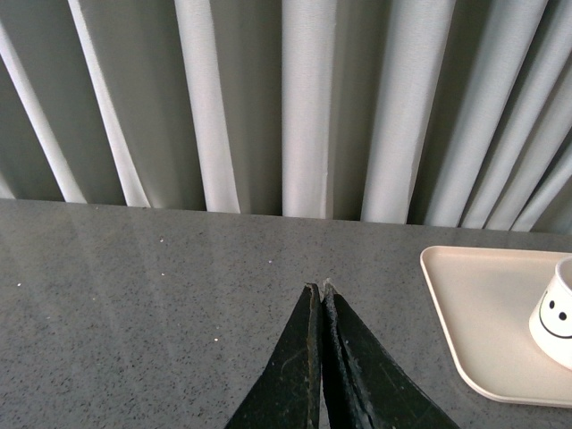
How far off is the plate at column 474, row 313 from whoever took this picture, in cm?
41.8 cm

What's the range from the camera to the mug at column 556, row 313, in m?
0.346 m

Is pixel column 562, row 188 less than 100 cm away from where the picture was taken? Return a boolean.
True

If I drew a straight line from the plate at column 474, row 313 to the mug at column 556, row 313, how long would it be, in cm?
8.5 cm

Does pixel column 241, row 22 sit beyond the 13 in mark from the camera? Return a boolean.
True

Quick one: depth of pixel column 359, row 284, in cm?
45.9 cm

